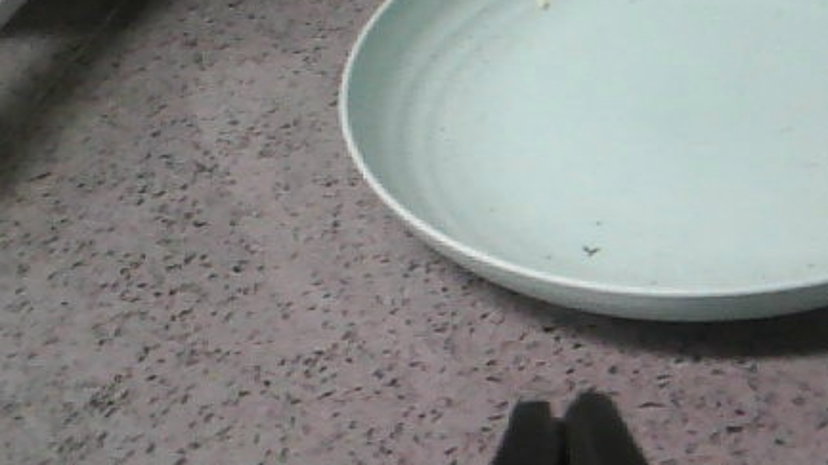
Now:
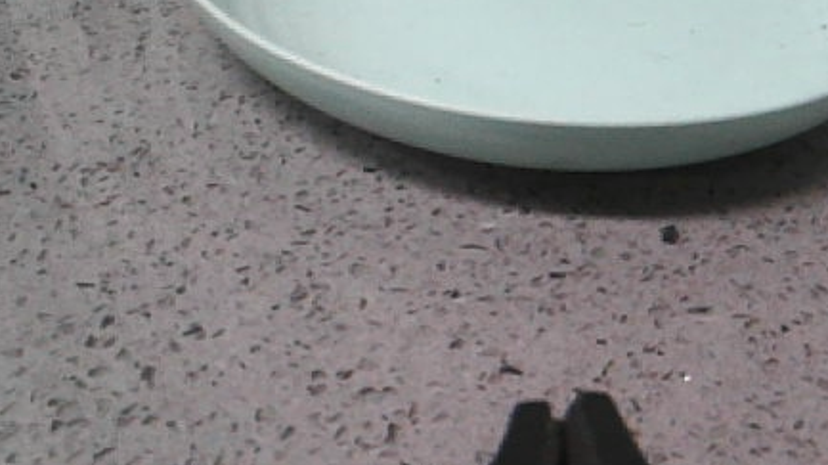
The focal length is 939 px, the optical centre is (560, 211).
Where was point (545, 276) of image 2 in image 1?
[723, 431]
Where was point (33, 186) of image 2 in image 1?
[267, 383]
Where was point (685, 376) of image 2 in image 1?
out of view
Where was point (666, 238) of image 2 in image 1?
out of view
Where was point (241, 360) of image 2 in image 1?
out of view
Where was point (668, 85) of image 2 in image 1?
[822, 197]
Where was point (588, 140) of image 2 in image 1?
[748, 302]
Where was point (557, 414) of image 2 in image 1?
on the gripper
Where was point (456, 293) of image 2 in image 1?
hidden
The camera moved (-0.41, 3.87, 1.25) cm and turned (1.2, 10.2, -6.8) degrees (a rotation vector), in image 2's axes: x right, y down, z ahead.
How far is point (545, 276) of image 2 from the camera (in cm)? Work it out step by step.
Match in image 1: (723, 431)
Lens distortion: small
With the camera's turn undone = (723, 431) rotated by (-1.2, -10.2, 6.8) degrees = (527, 457)
Disparity in y = 457 - 276 = 181 px
Pixels from centre = 457 - 211 = 246 px
Depth = (focal length * move down - pixels from centre * move ahead) / disparity = (939 * 3.87 - 246 * 1.25) / 181 = (3633.93 - 307.5) / 181 = 3326.43 / 181 = 18.4 cm
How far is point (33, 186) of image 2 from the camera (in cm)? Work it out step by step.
Match in image 1: (267, 383)
Lens distortion: small
With the camera's turn undone = (267, 383) rotated by (-1.2, -10.2, 6.8) degrees = (48, 368)
Disparity in y = 368 - 186 = 182 px
Pixels from centre = 368 - 211 = 157 px
Depth = (focal length * move down - pixels from centre * move ahead) / disparity = (939 * 3.87 - 157 * 1.25) / 182 = (3633.93 - 196.25) / 182 = 3437.68 / 182 = 18.9 cm
